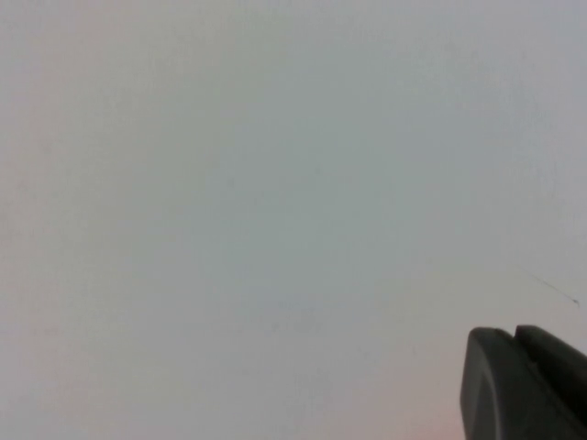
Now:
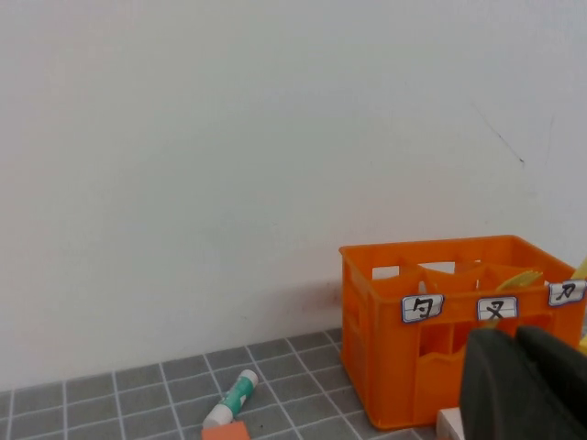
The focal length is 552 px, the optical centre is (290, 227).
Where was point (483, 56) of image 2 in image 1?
[508, 213]
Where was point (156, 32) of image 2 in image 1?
[166, 285]
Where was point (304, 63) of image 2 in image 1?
[323, 272]
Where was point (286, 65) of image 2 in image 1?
[305, 279]
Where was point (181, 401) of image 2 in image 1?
out of view
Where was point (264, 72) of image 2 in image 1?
[283, 292]
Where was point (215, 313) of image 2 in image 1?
out of view
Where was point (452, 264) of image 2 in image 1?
out of view
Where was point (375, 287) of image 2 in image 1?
out of view
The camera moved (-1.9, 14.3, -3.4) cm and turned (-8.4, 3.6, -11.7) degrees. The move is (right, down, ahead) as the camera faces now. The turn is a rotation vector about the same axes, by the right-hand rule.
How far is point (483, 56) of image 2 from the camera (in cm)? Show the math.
Same point in image 1: (508, 213)
Lens distortion: small
With the camera's turn undone = (508, 213) rotated by (8.4, -3.6, 11.7) degrees = (477, 174)
Parallax in y = 174 − 56 = 118 px
Pixels from centre = 174 − 227 = -53 px
Depth = (focal length × move down − pixels from centre × move ahead) / parallax = (552 × 14.3 − (-53) × (-3.4)) / 118 = (7893.6 − 180.2) / 118 = 7713.4 / 118 = 65.4 cm
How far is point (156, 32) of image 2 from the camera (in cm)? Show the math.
Same point in image 1: (166, 285)
Lens distortion: small
With the camera's turn undone = (166, 285) rotated by (8.4, -3.6, 11.7) degrees = (128, 174)
Parallax in y = 174 − 32 = 142 px
Pixels from centre = 174 − 227 = -53 px
Depth = (focal length × move down − pixels from centre × move ahead) / parallax = (552 × 14.3 − (-53) × (-3.4)) / 142 = (7893.6 − 180.2) / 142 = 7713.4 / 142 = 54.3 cm
